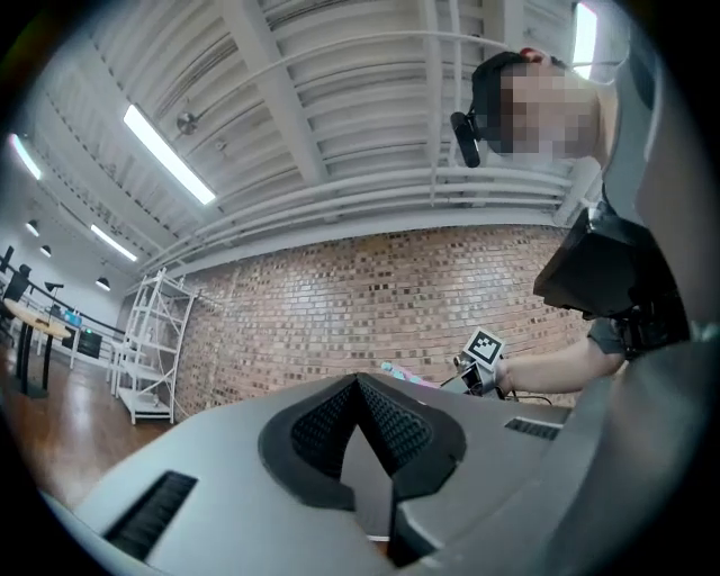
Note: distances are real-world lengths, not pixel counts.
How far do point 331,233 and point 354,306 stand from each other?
924mm

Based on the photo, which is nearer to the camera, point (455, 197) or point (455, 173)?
point (455, 173)

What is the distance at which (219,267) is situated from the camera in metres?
2.120

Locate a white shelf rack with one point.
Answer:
[152,350]

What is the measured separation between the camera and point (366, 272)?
5.053 ft

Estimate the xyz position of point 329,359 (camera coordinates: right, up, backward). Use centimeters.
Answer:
(-24.5, -59.5, -126.1)

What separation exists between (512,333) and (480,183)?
1.336 m

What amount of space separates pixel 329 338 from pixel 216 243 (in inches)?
85.77

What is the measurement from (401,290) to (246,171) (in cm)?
218.0

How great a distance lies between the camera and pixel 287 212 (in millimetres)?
1617

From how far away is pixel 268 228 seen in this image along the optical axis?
179.5 cm

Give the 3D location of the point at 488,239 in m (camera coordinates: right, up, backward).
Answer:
(1.277, 0.448, -1.426)

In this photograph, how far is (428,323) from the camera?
122.7 cm

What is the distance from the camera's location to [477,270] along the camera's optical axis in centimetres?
131.9

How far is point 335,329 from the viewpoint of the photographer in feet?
4.465

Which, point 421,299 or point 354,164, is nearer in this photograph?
point 421,299

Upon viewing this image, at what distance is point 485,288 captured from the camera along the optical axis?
4.049 ft

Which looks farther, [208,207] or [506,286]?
[208,207]
